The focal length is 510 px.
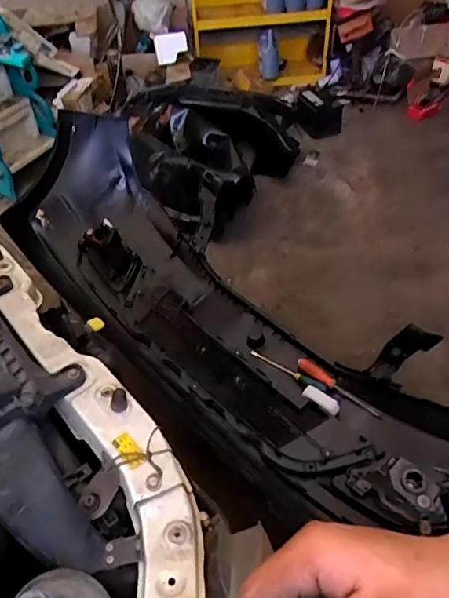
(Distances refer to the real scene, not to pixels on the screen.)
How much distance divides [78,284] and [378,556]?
1.594 m

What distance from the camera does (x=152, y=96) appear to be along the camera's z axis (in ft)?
8.740

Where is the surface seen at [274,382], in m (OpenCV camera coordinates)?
(0.137, 0.229, 1.407)

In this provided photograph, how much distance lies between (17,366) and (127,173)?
1212 millimetres

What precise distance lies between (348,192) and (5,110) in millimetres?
1760

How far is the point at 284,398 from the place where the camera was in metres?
1.350

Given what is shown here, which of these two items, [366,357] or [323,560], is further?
[366,357]

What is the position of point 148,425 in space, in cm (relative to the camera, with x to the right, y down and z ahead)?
(-10.5, 17.6, 71.1)

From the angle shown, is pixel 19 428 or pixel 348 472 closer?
pixel 19 428

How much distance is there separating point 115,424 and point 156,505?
0.127m

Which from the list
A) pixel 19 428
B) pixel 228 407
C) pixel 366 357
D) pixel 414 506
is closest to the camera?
pixel 19 428

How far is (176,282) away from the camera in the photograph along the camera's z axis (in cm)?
169.4

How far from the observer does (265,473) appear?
4.131ft

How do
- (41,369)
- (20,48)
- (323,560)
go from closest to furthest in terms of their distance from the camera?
(323,560) → (41,369) → (20,48)

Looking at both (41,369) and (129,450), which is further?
(41,369)

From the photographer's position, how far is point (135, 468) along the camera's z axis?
0.654 meters

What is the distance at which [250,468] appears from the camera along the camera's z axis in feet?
4.235

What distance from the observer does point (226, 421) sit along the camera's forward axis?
1.378m

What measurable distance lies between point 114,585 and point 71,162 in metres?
1.419

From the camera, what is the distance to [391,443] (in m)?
1.213

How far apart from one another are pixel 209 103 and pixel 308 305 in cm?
114.9

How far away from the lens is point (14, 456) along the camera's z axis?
65.4cm

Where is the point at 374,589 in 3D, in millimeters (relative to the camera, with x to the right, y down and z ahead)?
(70, 134, 238)
